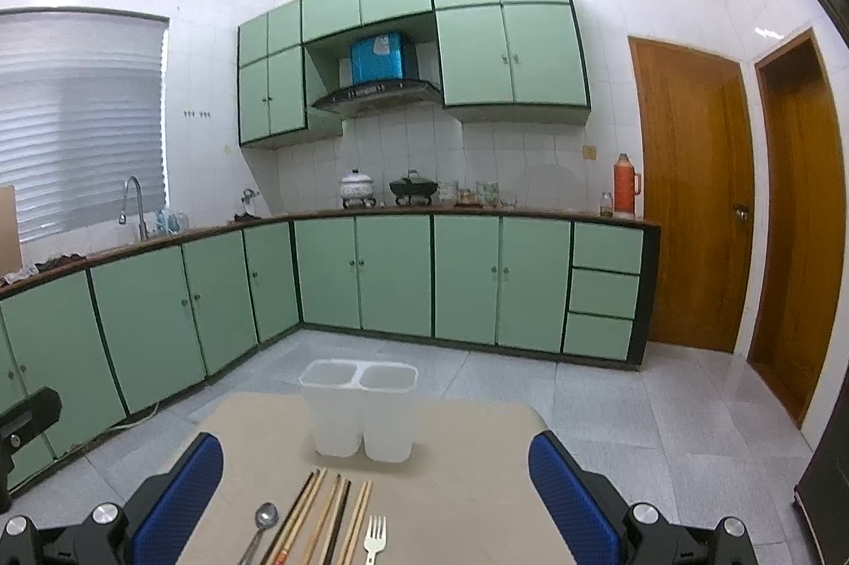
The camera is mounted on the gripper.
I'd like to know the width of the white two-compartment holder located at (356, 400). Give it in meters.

Around 0.140 m across.

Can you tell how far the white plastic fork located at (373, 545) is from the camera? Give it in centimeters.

Roughly 36.2 cm from the viewpoint.

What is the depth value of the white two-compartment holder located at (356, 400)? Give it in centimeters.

Looks like 47.1 cm.

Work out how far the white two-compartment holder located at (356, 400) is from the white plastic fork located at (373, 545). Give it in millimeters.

approx 185 mm

